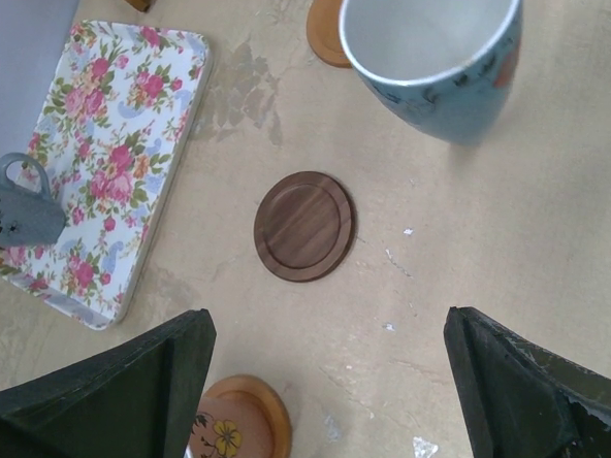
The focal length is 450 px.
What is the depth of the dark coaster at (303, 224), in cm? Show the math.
Real size ≈ 8.8 cm
Edge pixels: (303, 172), (303, 281)
Size in pixels = 281 - 172 = 109 px
Depth = focal length × real size / size in pixels = 450 × 8.8 / 109 = 36.3 cm
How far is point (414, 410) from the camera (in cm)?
30.7
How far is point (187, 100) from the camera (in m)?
0.427
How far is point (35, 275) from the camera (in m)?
0.472
